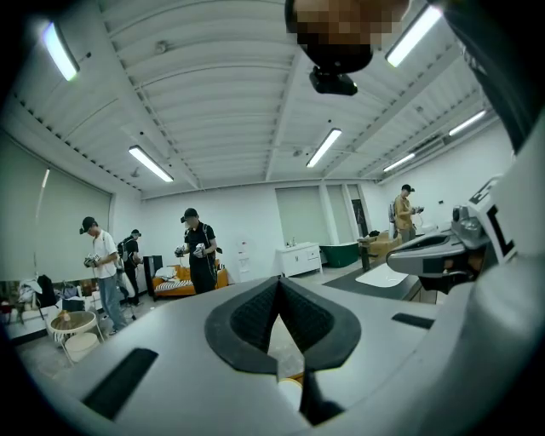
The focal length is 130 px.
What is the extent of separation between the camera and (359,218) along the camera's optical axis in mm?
4143

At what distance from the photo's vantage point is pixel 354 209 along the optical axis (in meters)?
4.171

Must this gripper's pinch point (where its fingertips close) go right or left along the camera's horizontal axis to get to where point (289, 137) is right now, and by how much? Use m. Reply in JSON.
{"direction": "right", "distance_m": 0.237}

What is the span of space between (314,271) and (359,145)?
126.49 inches

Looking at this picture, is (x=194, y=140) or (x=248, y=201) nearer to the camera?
(x=194, y=140)

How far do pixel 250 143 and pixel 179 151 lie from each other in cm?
132.4

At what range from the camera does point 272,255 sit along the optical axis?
126.44 inches

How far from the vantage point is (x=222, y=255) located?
2974 millimetres

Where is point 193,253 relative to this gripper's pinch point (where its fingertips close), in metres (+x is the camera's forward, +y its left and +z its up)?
(1.311, 1.033, -0.413)

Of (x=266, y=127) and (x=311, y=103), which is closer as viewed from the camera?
(x=311, y=103)

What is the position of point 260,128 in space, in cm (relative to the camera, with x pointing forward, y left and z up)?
(184.0, 25.2, 142.5)

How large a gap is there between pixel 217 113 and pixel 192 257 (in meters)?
1.984

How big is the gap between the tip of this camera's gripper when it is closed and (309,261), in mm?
3122

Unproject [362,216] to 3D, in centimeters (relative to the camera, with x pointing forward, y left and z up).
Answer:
(418.5, -315.4, -2.3)

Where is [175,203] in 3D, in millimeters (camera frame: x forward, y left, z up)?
(2960, 2692, 352)

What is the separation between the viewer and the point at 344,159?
2858mm

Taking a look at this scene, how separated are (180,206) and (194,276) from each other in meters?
2.334

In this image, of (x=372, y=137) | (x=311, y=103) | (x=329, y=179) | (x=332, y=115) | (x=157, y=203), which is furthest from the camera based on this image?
(x=329, y=179)

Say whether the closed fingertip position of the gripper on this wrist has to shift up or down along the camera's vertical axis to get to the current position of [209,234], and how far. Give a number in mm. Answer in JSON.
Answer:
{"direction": "down", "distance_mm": 196}

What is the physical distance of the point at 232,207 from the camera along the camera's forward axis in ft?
10.659

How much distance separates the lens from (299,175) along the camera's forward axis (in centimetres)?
360.9

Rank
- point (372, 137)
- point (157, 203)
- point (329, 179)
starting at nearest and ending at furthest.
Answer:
1. point (372, 137)
2. point (157, 203)
3. point (329, 179)

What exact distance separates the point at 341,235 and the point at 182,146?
4606mm

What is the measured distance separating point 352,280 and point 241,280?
8.509 ft

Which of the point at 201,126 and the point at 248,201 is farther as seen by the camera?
the point at 248,201

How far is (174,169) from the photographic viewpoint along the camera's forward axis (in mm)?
2296

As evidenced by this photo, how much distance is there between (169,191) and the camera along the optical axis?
2876mm
